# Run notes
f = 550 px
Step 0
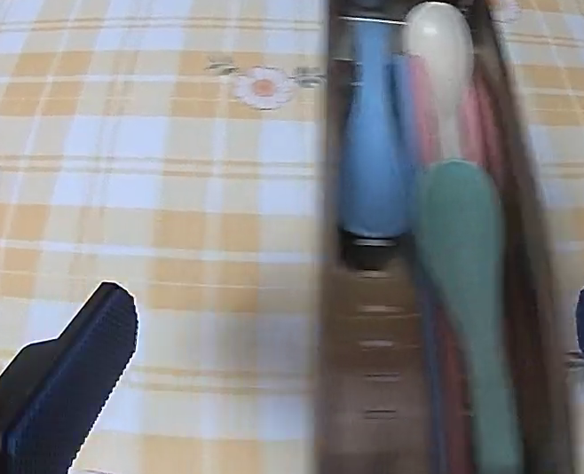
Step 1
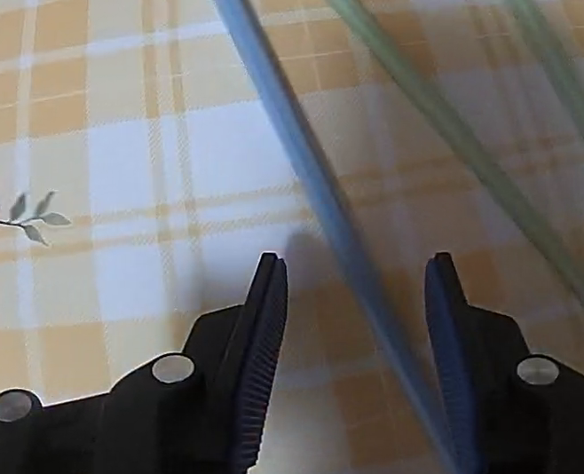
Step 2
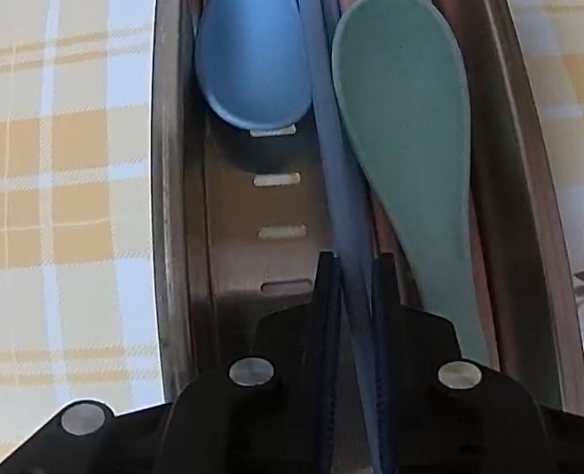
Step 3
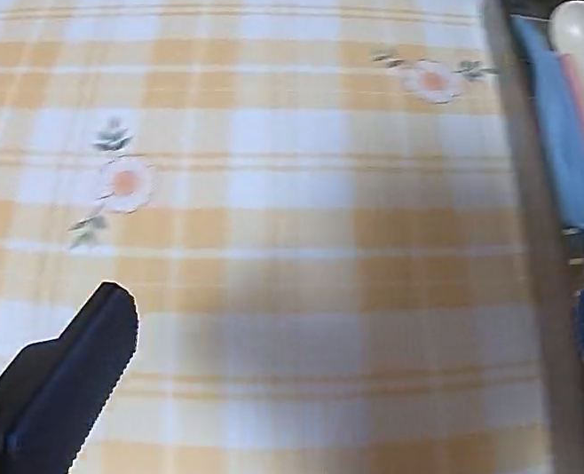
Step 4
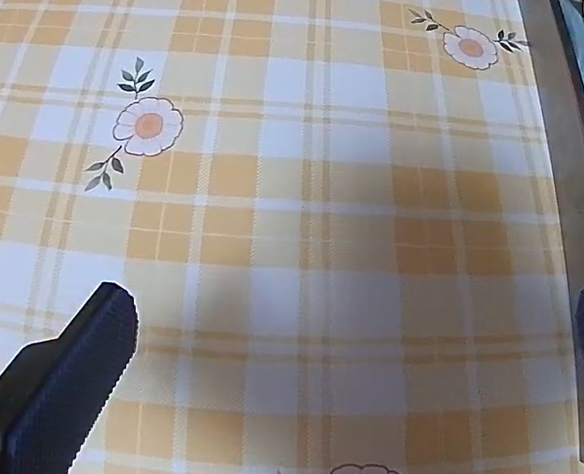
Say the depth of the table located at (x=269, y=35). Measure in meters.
0.254 meters

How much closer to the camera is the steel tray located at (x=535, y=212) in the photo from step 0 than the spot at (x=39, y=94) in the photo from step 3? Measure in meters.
0.047 meters

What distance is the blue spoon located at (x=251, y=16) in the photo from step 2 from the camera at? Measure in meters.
0.158 meters

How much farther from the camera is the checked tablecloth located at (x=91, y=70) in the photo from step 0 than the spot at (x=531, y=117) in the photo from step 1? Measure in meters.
0.138 meters

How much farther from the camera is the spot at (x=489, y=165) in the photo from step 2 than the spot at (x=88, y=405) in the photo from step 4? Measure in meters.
0.049 meters

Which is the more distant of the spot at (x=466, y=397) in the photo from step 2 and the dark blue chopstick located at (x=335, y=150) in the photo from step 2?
the dark blue chopstick located at (x=335, y=150) in the photo from step 2

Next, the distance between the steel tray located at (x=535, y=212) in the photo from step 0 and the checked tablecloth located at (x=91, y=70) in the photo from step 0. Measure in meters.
0.247 meters

